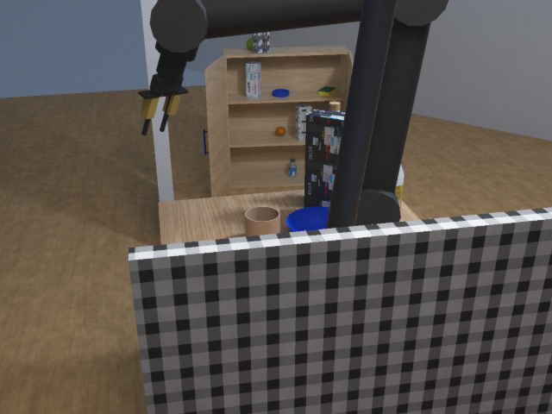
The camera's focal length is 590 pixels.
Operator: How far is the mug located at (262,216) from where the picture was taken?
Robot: about 1.57 m
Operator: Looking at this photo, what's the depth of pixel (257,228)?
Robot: about 1.49 m
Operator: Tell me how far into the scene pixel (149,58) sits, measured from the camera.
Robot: about 2.46 m
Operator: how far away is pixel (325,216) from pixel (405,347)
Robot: about 1.09 m
